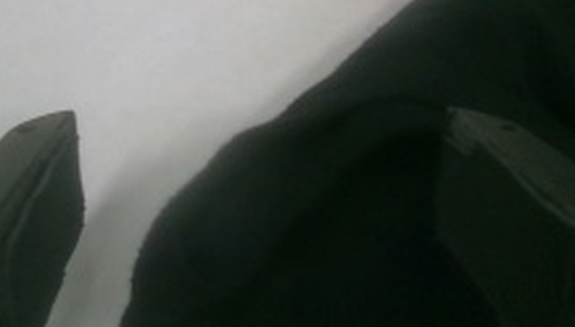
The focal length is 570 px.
Comparing the spot at (352, 254) and the spot at (560, 301), the smaller distance from the camera belongs to the spot at (560, 301).
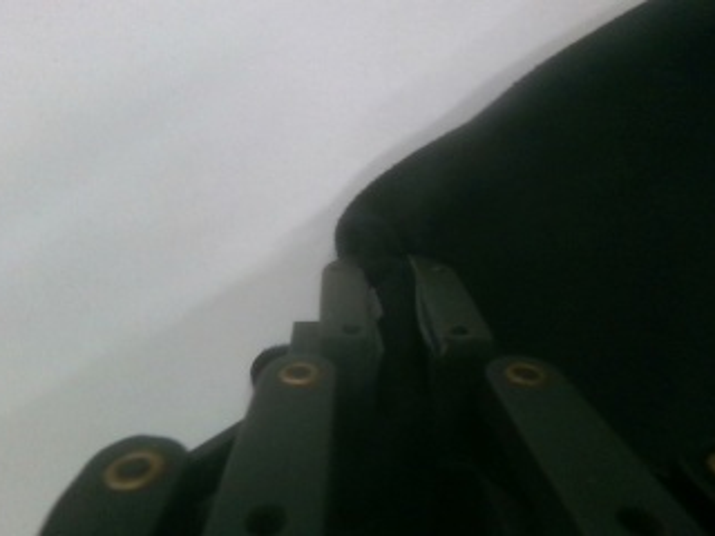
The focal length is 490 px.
Comparing the spot at (497, 380) and the spot at (421, 240), the smaller distance from the camera belongs to the spot at (497, 380).
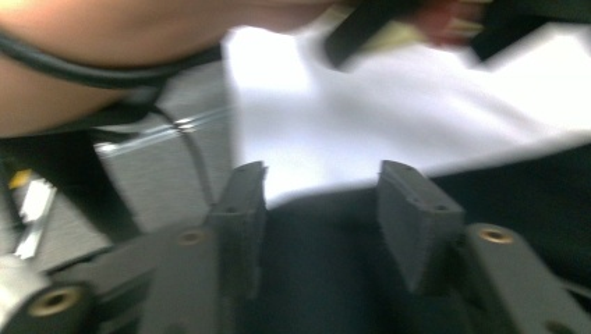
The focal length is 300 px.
Comparing the spot at (533, 176) and the spot at (502, 82), the smaller distance from the camera belongs to the spot at (533, 176).
